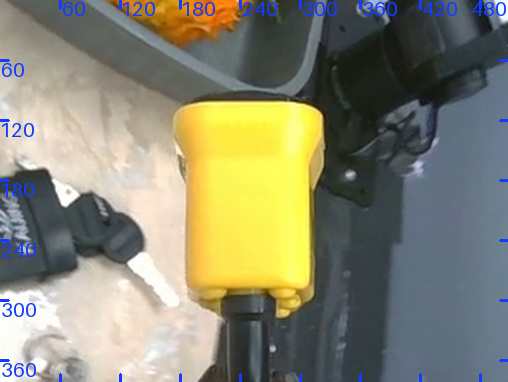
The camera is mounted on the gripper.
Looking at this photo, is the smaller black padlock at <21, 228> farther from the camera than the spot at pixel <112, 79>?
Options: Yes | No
No
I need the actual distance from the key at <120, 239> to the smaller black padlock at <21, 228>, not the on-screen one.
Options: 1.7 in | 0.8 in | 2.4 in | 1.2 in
2.4 in
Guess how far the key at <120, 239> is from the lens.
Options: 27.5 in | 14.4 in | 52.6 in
14.4 in
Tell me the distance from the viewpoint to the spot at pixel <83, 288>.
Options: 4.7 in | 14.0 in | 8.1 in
14.0 in
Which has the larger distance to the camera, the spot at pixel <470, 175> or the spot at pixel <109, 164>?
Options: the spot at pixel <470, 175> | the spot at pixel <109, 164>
the spot at pixel <470, 175>
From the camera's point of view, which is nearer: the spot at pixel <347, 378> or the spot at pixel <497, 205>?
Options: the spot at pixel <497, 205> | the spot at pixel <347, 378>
the spot at pixel <347, 378>
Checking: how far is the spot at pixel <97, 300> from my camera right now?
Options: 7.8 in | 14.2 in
14.2 in
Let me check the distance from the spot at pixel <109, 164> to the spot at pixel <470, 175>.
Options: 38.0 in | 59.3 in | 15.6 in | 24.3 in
15.6 in
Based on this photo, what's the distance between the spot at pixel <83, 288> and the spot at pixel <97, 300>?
0.4 in.
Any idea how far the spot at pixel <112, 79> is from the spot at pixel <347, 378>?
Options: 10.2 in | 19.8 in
10.2 in
